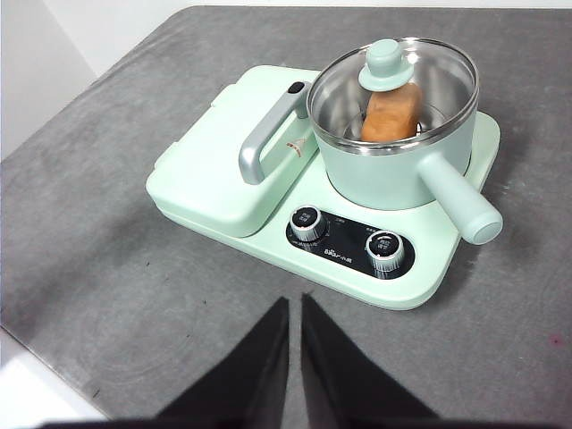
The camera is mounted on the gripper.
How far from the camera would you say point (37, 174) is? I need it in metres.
0.723 metres
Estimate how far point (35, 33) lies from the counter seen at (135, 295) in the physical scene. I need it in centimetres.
123.9 centimetres
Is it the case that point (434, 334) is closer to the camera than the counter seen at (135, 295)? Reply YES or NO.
YES
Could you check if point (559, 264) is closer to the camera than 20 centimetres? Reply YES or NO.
NO
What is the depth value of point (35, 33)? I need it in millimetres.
1306 millimetres
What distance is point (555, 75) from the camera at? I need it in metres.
0.535 metres
